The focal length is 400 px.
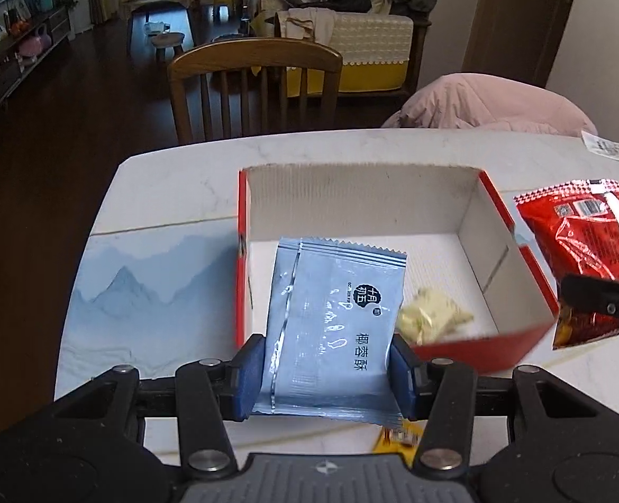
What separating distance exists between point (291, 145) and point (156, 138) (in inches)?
64.30

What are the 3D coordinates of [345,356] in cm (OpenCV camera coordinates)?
(1.3, 3.9, 14.2)

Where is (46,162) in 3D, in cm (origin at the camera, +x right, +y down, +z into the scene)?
(-148.6, -49.5, 183.2)

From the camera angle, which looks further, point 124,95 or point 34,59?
point 34,59

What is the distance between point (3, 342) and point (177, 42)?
256.9 cm

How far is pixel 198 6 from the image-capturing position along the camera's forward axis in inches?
140.52

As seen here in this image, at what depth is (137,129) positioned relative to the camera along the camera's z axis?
204.8 cm

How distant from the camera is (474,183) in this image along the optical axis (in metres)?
0.446

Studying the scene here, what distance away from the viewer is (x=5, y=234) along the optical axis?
4.787 ft

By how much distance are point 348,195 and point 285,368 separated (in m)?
0.330

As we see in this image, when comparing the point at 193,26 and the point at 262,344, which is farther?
the point at 193,26

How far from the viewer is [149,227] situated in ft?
1.620

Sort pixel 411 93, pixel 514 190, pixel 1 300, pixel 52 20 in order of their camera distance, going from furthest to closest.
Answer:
pixel 52 20, pixel 411 93, pixel 1 300, pixel 514 190

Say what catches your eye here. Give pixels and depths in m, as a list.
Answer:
- pale blue packet (335,319): 0.151 m
- bench (161,191): 0.543 m
- small yellowish snack (433,319): 0.367 m
- open red box (526,343): 0.317 m

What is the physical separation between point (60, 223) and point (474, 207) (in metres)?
1.720

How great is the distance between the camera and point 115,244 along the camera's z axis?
471 mm

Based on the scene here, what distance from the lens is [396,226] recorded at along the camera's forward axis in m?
0.490

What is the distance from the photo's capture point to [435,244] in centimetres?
49.5
